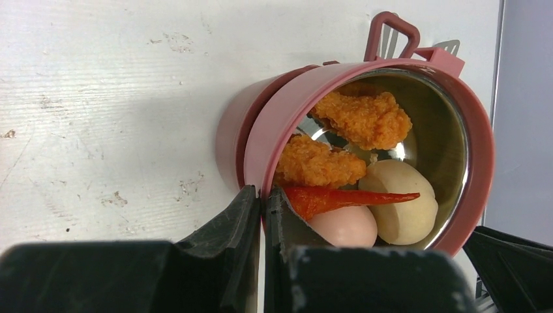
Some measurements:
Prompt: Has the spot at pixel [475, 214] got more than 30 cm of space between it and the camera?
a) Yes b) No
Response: b) No

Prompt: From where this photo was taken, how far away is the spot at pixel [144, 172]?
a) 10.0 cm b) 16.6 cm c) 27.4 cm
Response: c) 27.4 cm

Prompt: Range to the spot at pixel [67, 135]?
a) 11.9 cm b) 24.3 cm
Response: b) 24.3 cm

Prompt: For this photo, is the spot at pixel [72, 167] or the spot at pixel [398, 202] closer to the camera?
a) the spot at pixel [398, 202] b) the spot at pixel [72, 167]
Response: a) the spot at pixel [398, 202]

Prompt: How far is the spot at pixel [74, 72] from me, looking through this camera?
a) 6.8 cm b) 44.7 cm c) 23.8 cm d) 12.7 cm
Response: c) 23.8 cm

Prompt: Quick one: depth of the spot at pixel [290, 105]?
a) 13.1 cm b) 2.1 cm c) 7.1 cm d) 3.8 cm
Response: a) 13.1 cm

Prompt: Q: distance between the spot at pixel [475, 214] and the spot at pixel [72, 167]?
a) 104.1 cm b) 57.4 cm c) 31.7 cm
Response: c) 31.7 cm

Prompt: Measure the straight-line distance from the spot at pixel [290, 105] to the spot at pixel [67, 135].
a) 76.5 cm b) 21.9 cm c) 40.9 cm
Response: b) 21.9 cm

